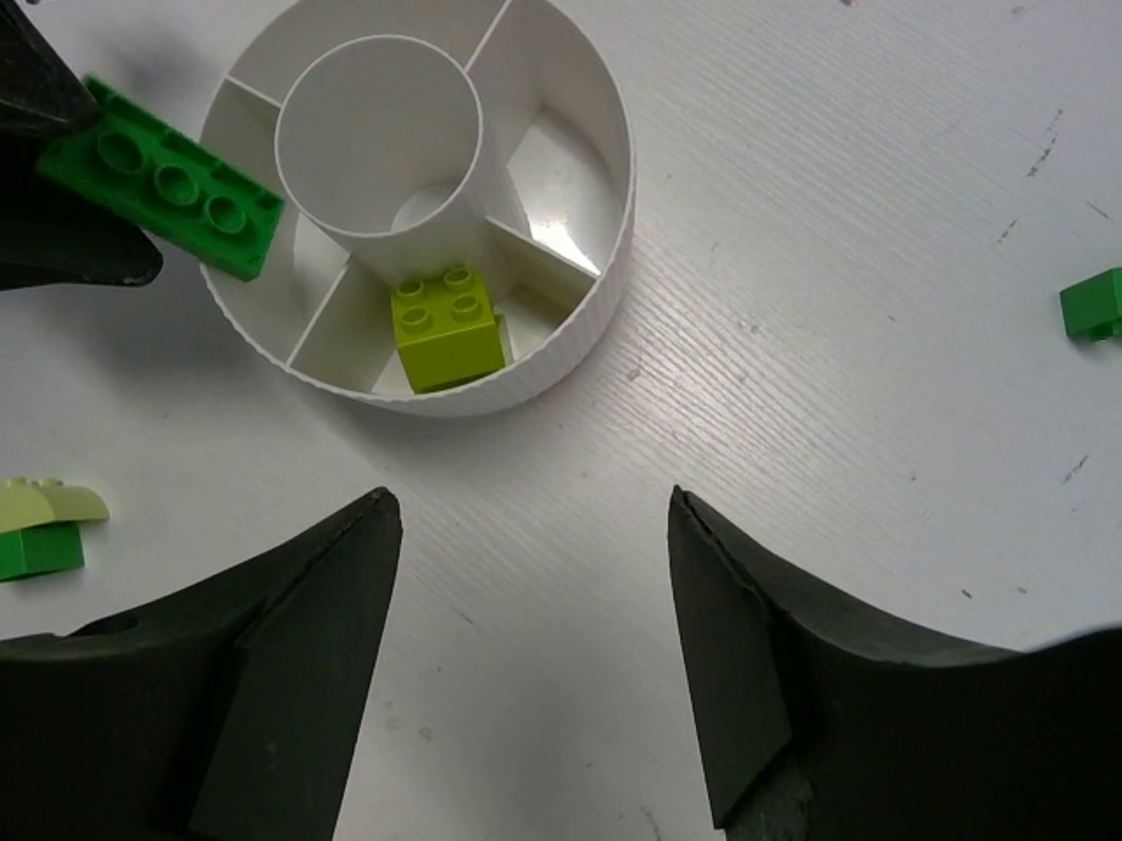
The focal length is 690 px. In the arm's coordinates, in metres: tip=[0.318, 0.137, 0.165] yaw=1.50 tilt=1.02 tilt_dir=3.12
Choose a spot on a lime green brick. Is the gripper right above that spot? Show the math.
Lime green brick: at (446, 325)
Spot straight below the gripper: (576, 515)
Offset right in the picture ≈ -0.035 m
Offset up in the picture ≈ 0.058 m
Picture right, in the arm's axes = (cos(yaw), sin(yaw)) = (cos(1.50), sin(1.50)) = (0.071, 0.997)
Picture up, in the arm's axes = (-sin(yaw), cos(yaw)) = (-0.997, 0.071)
Move = offset right × picture right + offset up × picture up = -0.035 × (0.071, 0.997) + 0.058 × (-0.997, 0.071) = (-0.060, -0.031) m
Target = tip + move = (0.318, 0.137) + (-0.060, -0.031) = (0.258, 0.106) m
Distance to move = √((-0.060)² + (-0.031)²) = 0.068 m
Lined up (within 0.02 m)? 0.068 ≥ 0.02, so no
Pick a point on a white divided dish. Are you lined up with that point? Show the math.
White divided dish: at (433, 135)
Spot straight below the gripper: (576, 515)
Offset right in the picture ≈ -0.048 m
Offset up in the picture ≈ 0.136 m
Picture right, in the arm's axes = (cos(yaw), sin(yaw)) = (cos(1.50), sin(1.50)) = (0.071, 0.997)
Picture up, in the arm's axes = (-sin(yaw), cos(yaw)) = (-0.997, 0.071)
Move = offset right × picture right + offset up × picture up = -0.048 × (0.071, 0.997) + 0.136 × (-0.997, 0.071) = (-0.139, -0.038) m
Target = tip + move = (0.318, 0.137) + (-0.139, -0.038) = (0.179, 0.099) m
Distance to move = √((-0.139)² + (-0.038)²) = 0.144 m
Lined up (within 0.02 m)? 0.144 ≥ 0.02, so no
